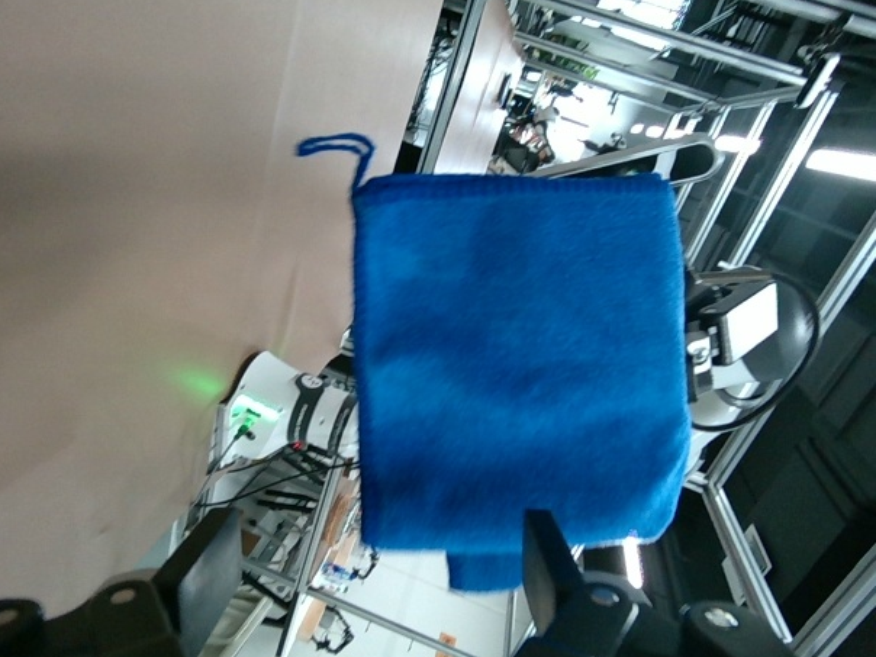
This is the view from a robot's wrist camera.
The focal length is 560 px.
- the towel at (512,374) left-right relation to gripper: Right
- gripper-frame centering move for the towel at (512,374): Right: 40 millimetres and up: 50 millimetres
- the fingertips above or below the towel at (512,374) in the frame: Below
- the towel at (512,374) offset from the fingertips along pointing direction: 13 millimetres
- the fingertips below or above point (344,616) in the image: Above
